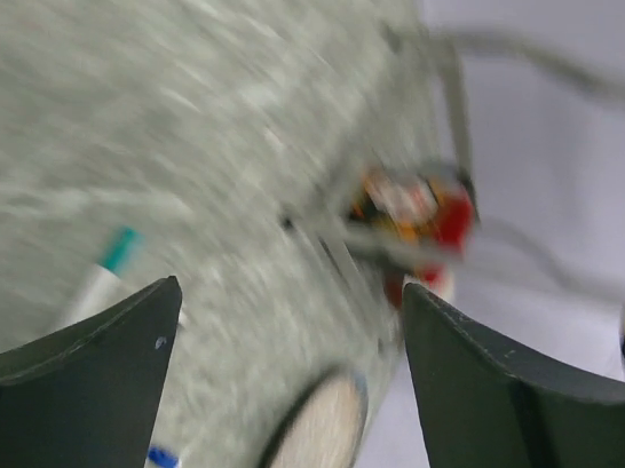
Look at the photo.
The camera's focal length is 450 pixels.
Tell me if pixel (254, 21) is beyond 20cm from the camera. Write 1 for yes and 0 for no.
1
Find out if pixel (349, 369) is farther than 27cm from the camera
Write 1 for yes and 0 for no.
1
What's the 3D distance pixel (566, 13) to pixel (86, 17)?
roughly 49.2cm
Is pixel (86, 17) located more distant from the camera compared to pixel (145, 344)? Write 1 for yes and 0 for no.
1
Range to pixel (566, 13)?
roughly 49.4cm
